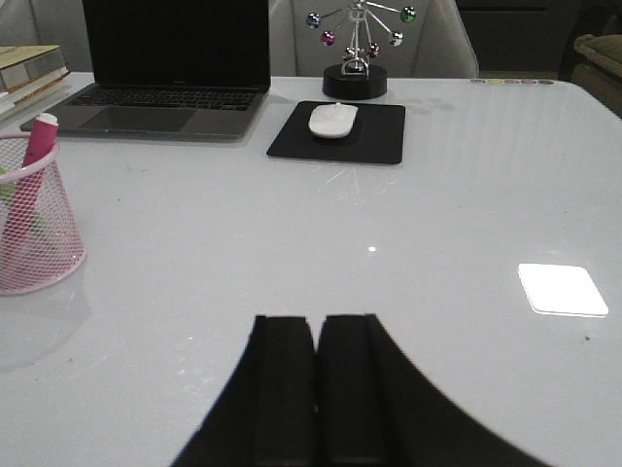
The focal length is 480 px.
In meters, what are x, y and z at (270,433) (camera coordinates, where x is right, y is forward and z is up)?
(-0.006, 0.076, -0.033)

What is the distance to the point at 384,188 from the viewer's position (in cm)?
51.3

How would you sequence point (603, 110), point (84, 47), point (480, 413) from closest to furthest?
point (480, 413)
point (603, 110)
point (84, 47)

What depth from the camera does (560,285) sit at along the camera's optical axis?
14.80 inches

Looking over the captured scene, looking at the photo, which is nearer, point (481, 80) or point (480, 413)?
point (480, 413)

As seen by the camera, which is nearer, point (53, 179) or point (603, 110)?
point (53, 179)

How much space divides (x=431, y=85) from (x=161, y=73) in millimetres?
454

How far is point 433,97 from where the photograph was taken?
2.512 ft

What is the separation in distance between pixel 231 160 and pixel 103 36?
0.389 metres

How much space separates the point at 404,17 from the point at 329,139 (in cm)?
26.6

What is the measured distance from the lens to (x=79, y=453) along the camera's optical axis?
0.861 ft

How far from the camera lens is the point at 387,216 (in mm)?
465

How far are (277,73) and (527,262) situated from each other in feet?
2.275

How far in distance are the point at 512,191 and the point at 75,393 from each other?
43.6 centimetres

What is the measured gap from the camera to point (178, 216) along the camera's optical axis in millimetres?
469

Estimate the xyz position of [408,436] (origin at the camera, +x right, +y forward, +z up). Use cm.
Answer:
(1.5, 7.1, -3.1)

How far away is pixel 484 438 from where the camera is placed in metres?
0.070

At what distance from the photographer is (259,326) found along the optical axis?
4.22 inches

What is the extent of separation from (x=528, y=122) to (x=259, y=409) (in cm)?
69.1

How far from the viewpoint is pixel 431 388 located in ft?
0.273

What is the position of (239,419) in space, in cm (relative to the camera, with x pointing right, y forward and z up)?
(-1.1, 7.6, -3.1)

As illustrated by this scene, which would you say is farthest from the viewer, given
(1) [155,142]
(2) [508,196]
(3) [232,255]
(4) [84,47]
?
(4) [84,47]

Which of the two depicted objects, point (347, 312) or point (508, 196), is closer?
point (347, 312)
